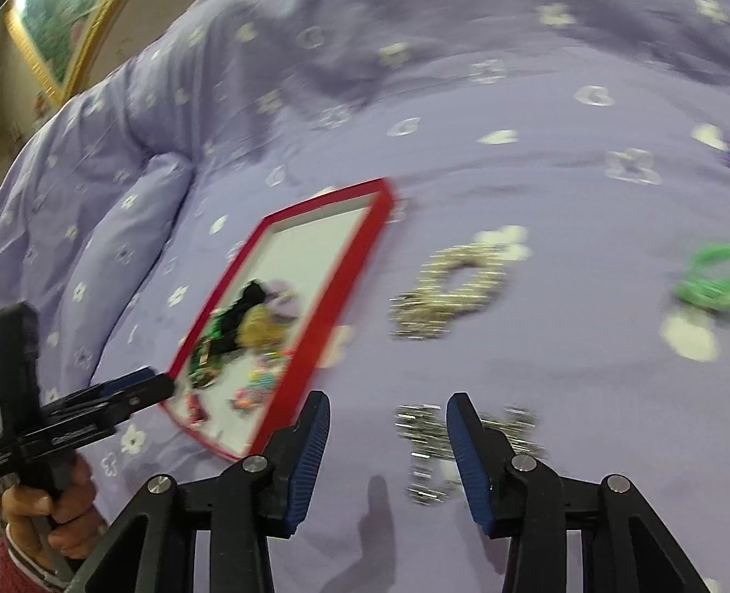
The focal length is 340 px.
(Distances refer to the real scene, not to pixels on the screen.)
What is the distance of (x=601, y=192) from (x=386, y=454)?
0.243 meters

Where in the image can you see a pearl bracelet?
(454, 289)

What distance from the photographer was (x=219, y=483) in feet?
0.220

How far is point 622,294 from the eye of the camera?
0.509 ft

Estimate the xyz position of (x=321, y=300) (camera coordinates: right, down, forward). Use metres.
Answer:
(-0.032, 0.003, 0.249)

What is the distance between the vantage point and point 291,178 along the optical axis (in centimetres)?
49.7

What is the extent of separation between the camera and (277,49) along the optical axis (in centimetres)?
44.1

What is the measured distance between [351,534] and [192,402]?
220mm

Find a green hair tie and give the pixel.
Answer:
[715,278]

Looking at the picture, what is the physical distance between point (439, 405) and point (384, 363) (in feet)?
0.169

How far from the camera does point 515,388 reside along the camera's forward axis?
160mm

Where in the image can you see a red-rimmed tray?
[345,278]

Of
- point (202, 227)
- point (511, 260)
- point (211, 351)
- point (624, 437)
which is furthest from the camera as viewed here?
point (202, 227)

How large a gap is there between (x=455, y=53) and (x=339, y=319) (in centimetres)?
40.6

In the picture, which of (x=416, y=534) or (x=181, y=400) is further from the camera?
(x=181, y=400)

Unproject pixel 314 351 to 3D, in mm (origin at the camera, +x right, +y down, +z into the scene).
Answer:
(-37, 40, 241)

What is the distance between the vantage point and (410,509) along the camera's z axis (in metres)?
0.143

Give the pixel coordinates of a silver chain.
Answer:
(427,447)

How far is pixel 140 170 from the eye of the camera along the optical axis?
0.787m

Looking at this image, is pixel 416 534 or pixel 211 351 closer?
pixel 416 534

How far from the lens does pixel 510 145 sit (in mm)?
284
